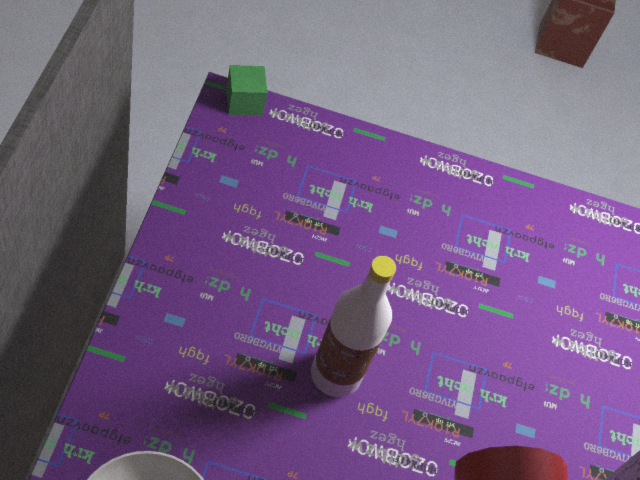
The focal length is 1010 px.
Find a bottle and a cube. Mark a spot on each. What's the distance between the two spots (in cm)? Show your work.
Bottle: at (354, 332), depth ~ 129.7 cm
Cube: at (246, 90), depth ~ 166.0 cm
Difference across the image ~ 40.1 cm
Depth difference = 166.0 - 129.7 = 36.3 cm
Straight-line distance = sqrt(difference across the image**2 + depth difference**2) = sqrt(40.1**2 + 36.3**2) = 54.1 cm
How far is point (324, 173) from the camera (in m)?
1.670
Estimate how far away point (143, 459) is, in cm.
131.2
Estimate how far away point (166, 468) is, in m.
1.320
